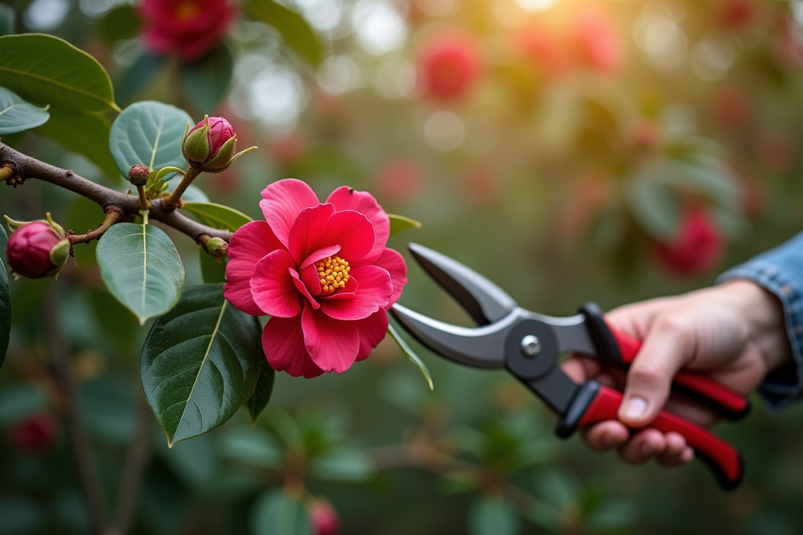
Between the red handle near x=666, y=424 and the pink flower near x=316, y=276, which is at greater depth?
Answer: red handle
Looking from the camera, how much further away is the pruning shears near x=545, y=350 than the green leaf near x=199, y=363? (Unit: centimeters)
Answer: 14.5
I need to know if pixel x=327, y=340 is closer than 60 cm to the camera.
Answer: yes
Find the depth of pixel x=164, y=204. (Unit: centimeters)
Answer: 33.3
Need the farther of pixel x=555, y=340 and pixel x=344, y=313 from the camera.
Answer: pixel x=555, y=340
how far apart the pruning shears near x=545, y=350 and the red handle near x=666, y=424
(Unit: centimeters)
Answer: 8.8
